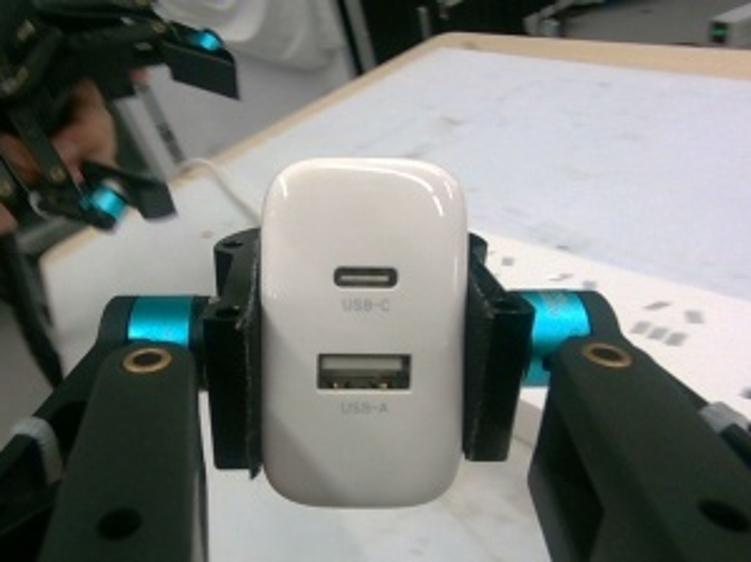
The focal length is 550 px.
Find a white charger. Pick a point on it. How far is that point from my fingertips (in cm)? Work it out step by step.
Where the fingertips would meet: pixel (343, 332), depth: about 11.2 cm
White charger: pixel (365, 217), depth: about 9.1 cm
Forward = object depth - fingertip depth = 9.1 - 11.2 = -2.1 cm
Right of the fingertips: about 0.2 cm
Down from the fingertips: about -2.0 cm
Distance = sqrt(forward^2 + right^2 + down^2) = sqrt((-2.1)^2 + 0.2^2 + (-2.0)^2) = 2.9 cm
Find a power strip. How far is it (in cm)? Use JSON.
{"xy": [747, 352], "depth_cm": 19.4}
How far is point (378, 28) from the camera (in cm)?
187.8
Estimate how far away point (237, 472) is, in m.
0.265
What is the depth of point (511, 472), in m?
0.220
